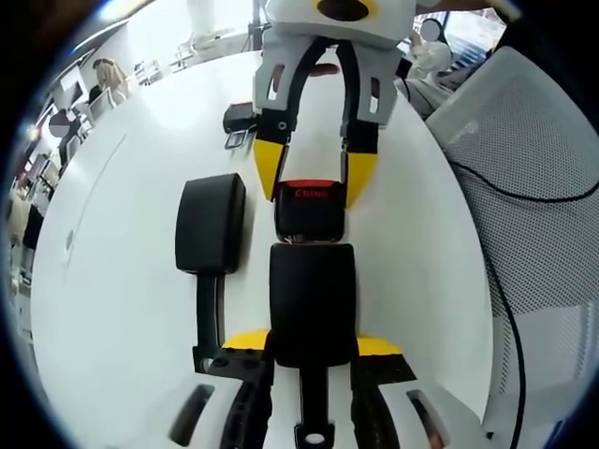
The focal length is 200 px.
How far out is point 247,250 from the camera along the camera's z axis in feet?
0.480

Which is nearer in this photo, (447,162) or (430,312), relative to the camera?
(430,312)

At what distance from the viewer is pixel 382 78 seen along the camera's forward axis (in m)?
0.096

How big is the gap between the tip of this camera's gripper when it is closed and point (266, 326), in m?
0.035

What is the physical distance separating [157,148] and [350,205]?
0.889ft

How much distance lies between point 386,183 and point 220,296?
6.91 inches

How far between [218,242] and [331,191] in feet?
0.283

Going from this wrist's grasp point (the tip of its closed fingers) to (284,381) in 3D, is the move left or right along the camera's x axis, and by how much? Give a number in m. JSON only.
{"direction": "left", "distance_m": 0.021}

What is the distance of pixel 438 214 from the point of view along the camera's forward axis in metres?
0.168

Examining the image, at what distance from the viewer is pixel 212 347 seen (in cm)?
11.0

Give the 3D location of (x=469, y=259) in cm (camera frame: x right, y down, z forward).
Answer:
(16.0, 2.1, 15.0)

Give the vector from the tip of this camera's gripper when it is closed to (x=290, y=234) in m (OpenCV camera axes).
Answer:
(-0.016, -0.061, 0.020)

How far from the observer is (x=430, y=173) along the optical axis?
189 mm

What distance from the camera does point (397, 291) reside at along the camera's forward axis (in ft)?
0.453

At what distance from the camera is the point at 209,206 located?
12.7 cm

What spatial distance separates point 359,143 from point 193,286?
0.163 m

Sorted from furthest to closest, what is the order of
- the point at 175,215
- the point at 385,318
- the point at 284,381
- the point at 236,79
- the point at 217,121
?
1. the point at 236,79
2. the point at 217,121
3. the point at 175,215
4. the point at 385,318
5. the point at 284,381

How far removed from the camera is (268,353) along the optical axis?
0.261 ft

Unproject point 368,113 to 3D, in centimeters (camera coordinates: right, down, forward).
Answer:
(4.0, -8.5, 11.1)

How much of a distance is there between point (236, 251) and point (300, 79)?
0.135 metres

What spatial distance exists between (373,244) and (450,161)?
0.627ft

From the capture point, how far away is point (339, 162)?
185mm

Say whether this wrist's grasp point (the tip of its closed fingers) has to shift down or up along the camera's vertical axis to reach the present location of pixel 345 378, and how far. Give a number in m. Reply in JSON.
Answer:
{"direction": "down", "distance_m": 0.039}

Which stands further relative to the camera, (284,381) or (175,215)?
(175,215)

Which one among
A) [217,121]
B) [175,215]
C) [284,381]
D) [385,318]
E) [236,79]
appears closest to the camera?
[284,381]

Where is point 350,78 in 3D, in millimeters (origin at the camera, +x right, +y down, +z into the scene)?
(29, -113, 103)

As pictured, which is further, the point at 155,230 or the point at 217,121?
the point at 217,121
